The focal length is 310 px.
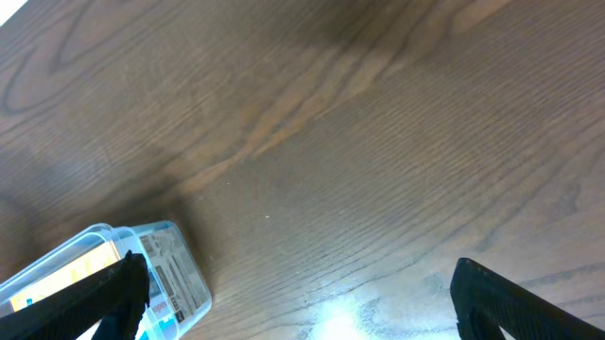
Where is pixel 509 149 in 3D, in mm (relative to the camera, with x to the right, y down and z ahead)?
(180, -16, 261)

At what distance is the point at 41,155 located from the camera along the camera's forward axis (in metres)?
0.401

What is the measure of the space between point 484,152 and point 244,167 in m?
0.228

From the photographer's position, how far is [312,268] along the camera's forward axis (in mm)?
308

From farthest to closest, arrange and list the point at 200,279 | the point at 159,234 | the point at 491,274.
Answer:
1. the point at 200,279
2. the point at 159,234
3. the point at 491,274

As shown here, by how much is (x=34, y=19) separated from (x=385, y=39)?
0.447 metres

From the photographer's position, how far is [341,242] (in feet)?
0.984

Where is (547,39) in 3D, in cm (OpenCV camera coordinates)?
(20.6, -10.8, 25.2)

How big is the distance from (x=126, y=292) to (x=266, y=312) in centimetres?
26.6

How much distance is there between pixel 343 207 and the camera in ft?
0.982

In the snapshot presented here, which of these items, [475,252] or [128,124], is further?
[128,124]

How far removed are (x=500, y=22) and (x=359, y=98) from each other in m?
0.134

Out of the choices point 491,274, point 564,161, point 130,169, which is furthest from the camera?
point 130,169

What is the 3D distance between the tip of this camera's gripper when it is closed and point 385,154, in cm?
21.5

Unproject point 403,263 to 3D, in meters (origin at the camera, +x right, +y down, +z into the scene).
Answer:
(0.097, 0.088, 0.285)

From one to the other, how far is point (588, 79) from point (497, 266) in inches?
6.68

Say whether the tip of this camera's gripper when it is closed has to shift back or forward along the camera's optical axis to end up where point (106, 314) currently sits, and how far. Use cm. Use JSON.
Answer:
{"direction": "back", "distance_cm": 1.9}

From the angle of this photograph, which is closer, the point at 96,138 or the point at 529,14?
the point at 529,14

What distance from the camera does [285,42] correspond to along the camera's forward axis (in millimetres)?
312

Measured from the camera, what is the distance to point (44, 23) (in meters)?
0.394

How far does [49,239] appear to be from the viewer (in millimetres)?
399

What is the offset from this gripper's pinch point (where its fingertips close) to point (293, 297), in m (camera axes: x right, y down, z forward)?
(-0.006, 0.098, 0.219)

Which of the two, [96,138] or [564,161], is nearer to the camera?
[564,161]

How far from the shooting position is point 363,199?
0.964 feet

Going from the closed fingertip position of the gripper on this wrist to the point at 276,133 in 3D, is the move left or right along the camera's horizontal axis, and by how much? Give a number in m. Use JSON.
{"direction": "left", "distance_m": 0.024}

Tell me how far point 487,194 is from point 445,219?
4.1cm

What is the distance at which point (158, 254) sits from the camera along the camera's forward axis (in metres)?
0.292
